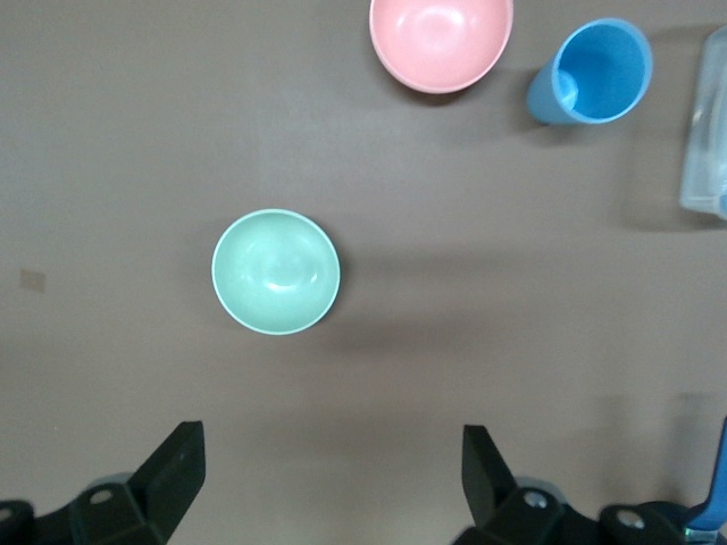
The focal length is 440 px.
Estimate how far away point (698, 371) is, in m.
0.539
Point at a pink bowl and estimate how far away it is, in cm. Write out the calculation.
Position in the image: (437, 45)
Edges: (374, 46), (504, 46)
Apparent size = 504 - 374 = 130 px
Actual size ≈ 12.6 cm
Depth = focal length * actual size / apparent size = 440 * 12.6 / 130 = 42.6 cm
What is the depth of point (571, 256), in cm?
51.2
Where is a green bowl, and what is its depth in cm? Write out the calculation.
Position in the image: (276, 267)
Edges: (211, 271), (339, 271)
Apparent size = 339 - 211 = 128 px
Actual size ≈ 13.5 cm
Depth = focal length * actual size / apparent size = 440 * 13.5 / 128 = 46.4 cm
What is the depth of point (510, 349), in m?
0.534
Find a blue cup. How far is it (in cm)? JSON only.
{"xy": [596, 76], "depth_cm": 43.1}
